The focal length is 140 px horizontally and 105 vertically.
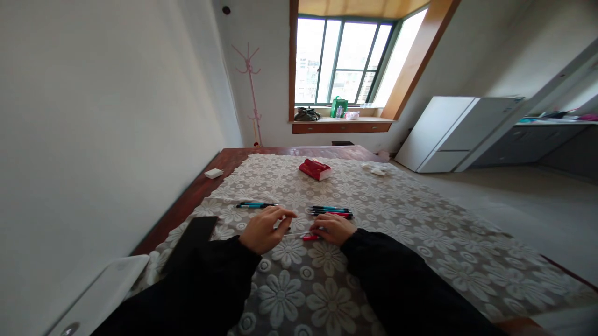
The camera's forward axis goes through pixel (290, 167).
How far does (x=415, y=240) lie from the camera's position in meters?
0.384

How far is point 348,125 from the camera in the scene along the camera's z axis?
1.898m

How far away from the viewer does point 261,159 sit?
82.2 cm

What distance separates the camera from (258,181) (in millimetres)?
632

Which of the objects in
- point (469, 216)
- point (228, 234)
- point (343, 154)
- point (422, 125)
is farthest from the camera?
point (422, 125)

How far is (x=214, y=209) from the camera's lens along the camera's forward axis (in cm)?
47.9

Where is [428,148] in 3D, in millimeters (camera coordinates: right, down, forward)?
(1630, -302, 1709)

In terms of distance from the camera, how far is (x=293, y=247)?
366 millimetres

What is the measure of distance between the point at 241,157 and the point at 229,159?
0.215ft

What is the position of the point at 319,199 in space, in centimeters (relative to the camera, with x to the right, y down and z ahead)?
(10.4, 15.4, 52.7)

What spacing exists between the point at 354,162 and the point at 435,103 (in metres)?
1.638

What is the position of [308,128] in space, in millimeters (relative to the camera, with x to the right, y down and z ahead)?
(229, -676, 1923)

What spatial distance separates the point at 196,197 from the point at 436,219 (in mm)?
819

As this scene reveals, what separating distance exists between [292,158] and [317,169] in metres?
0.263

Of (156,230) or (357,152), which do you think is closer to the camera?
(156,230)

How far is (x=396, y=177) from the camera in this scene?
670mm

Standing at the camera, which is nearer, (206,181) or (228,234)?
(228,234)

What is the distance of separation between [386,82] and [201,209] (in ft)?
9.489

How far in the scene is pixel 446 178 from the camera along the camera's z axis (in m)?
1.749

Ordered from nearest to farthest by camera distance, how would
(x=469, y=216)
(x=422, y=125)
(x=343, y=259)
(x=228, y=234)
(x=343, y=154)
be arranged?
(x=343, y=259) → (x=228, y=234) → (x=469, y=216) → (x=343, y=154) → (x=422, y=125)

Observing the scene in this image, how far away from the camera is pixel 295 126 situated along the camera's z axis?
75.52 inches

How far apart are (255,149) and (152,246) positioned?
2.510ft
